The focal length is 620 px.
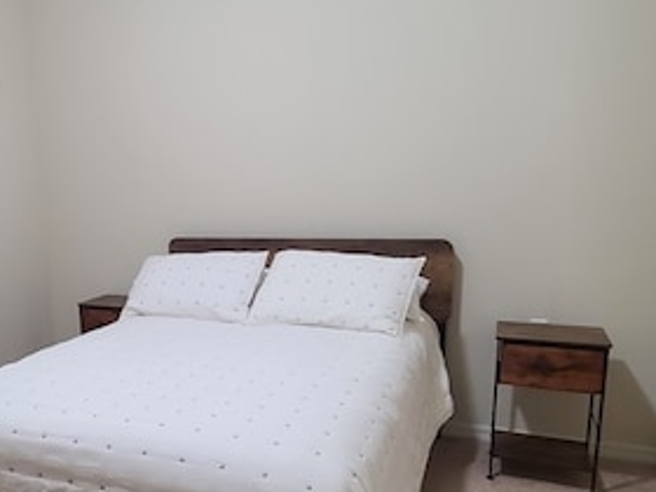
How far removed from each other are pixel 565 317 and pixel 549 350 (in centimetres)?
41

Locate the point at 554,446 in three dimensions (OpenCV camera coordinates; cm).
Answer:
(90, 86, 281)

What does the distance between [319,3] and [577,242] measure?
1.52m

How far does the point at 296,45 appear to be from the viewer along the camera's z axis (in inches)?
120

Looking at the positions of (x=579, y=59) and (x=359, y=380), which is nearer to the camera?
(x=359, y=380)

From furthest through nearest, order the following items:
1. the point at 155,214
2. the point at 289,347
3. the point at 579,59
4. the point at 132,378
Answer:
the point at 155,214 → the point at 579,59 → the point at 289,347 → the point at 132,378

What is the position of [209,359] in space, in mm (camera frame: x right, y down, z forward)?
(-411, 388, 2030)

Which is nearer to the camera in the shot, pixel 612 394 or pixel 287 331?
pixel 287 331

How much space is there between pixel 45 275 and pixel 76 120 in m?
0.95

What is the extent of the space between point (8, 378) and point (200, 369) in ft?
1.98

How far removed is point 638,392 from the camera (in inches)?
114

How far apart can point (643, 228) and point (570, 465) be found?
0.99 m

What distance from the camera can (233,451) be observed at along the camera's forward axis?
1.34 metres

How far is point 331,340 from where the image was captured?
2.31 meters

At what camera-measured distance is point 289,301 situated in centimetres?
262

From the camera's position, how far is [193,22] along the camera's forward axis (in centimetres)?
315

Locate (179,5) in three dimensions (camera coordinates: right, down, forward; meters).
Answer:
(-0.78, -1.20, 3.16)

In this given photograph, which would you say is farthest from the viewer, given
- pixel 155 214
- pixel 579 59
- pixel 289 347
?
pixel 155 214

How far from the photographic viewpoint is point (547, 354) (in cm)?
255

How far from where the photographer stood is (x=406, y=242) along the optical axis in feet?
9.70

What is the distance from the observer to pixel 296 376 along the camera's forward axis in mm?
1873

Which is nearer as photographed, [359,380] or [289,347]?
[359,380]

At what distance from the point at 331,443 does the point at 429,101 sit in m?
1.90
